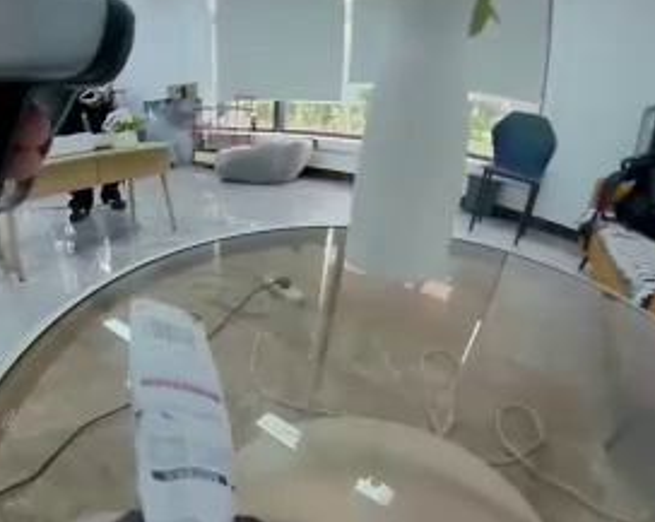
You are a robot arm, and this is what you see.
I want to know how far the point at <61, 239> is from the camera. Close to 5.7 ft.
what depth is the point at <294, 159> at It's 11.6 ft away.
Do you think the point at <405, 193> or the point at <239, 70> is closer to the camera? The nearer one is the point at <405, 193>.
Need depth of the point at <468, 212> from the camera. Its depth is about 10.6 ft.
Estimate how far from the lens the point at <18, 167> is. Roughly 0.4 ft.
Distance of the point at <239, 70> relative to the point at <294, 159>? Just about 5.2 ft.
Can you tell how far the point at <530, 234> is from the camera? The camera is 9.6 ft from the point at <530, 234>.
